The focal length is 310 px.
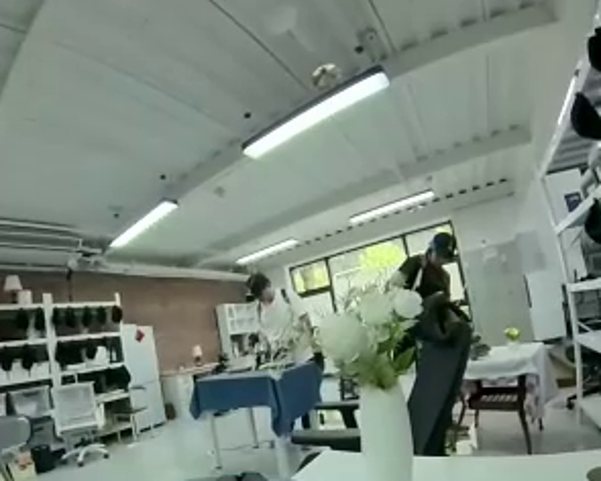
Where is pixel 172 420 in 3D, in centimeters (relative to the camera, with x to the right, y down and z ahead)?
(-186.9, 262.6, 375.5)

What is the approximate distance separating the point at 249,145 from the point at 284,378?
1.765 metres

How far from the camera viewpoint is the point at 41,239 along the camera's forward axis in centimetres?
296.1

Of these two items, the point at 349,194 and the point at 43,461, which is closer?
the point at 43,461

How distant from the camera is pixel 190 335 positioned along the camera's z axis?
15.604 feet

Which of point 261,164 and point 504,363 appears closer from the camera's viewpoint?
point 504,363

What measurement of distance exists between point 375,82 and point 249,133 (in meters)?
1.253

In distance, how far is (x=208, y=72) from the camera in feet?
6.971

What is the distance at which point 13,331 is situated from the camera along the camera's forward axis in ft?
7.825

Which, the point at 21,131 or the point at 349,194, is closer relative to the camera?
the point at 21,131

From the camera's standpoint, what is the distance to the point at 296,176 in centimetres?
381.7

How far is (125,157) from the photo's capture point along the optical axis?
265.1 centimetres

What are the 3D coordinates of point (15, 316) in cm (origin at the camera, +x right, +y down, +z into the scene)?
(-312.9, 66.3, 246.3)

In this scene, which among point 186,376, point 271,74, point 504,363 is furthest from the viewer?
point 186,376

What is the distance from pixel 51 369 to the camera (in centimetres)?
256.9

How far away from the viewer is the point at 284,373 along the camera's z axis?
6.337ft

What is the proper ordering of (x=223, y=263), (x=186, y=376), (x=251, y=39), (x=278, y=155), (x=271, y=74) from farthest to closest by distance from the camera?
(x=223, y=263), (x=186, y=376), (x=278, y=155), (x=271, y=74), (x=251, y=39)

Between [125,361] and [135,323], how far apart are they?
2.538 ft

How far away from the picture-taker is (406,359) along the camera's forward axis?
40.3cm

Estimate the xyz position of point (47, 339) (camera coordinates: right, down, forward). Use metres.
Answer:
(-2.865, 0.985, 2.661)

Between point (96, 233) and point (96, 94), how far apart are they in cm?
244.6

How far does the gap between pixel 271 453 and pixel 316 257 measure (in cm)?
327.1

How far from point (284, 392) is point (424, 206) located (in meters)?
4.081
